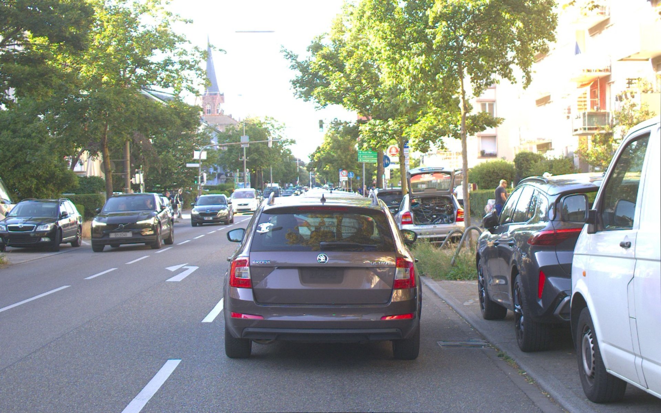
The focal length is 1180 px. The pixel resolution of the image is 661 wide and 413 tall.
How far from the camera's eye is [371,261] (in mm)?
9428

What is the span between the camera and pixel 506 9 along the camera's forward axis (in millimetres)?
20201

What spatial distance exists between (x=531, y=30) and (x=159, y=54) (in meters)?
23.6

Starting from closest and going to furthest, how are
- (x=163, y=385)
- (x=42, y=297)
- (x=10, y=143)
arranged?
(x=163, y=385) → (x=42, y=297) → (x=10, y=143)

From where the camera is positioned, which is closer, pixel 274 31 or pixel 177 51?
pixel 177 51

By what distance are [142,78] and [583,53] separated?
2574 cm

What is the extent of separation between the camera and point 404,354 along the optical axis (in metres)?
10.2

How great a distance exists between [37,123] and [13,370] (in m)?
32.5

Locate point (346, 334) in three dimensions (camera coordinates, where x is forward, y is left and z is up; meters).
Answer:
(9.38, -0.15, -1.04)

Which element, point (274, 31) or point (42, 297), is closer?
point (42, 297)

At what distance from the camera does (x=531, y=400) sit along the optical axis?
8.69m

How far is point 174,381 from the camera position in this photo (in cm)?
949

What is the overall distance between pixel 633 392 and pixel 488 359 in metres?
2.85

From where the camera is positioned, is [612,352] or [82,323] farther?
[82,323]

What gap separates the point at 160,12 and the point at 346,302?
3411cm

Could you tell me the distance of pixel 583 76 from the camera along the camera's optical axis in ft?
192

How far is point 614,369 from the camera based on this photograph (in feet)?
25.3

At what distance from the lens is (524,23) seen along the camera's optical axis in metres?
19.5

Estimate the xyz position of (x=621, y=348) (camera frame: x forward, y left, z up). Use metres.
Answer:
(7.50, -1.86, -0.92)

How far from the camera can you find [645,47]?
46.6 metres

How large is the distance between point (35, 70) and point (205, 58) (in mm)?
13606

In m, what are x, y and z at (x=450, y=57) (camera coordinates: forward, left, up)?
(21.95, -2.28, 2.67)

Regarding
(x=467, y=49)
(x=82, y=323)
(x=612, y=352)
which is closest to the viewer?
(x=612, y=352)
